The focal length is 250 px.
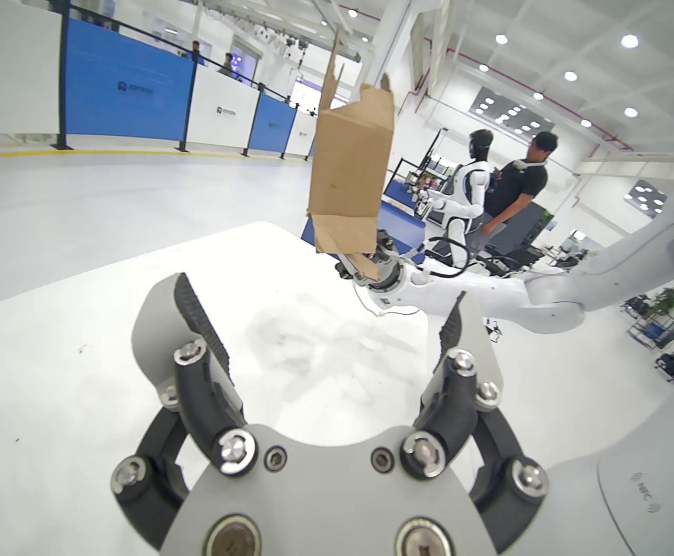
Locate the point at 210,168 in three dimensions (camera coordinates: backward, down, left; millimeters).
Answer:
(-3093, -1450, 1461)

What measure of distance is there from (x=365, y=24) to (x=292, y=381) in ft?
26.20

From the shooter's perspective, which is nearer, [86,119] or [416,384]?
[416,384]

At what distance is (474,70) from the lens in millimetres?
5758

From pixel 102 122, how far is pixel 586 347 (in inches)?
264.06

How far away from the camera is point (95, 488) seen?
20.2 cm

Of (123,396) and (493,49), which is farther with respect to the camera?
(493,49)

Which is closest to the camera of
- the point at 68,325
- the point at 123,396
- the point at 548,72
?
the point at 123,396

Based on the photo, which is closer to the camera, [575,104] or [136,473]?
[136,473]

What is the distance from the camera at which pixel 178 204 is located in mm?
2074

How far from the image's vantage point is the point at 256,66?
539.2cm

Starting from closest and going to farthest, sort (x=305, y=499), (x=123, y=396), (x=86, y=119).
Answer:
(x=305, y=499) → (x=123, y=396) → (x=86, y=119)

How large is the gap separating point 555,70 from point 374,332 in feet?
25.09

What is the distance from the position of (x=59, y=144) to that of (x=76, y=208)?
119.5cm

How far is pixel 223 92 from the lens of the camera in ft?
10.60

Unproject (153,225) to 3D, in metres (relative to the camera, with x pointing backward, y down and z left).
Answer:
(-1.712, -0.416, 1.213)

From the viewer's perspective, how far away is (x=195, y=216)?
6.657 ft

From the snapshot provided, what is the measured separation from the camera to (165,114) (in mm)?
2740

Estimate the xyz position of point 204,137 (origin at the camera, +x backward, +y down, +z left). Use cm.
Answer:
(-336.5, -201.8, 169.8)

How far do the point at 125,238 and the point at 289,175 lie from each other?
3425 millimetres

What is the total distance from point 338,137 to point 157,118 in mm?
3553

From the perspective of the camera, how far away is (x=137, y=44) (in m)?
2.13

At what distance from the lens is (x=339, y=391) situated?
15.86 inches
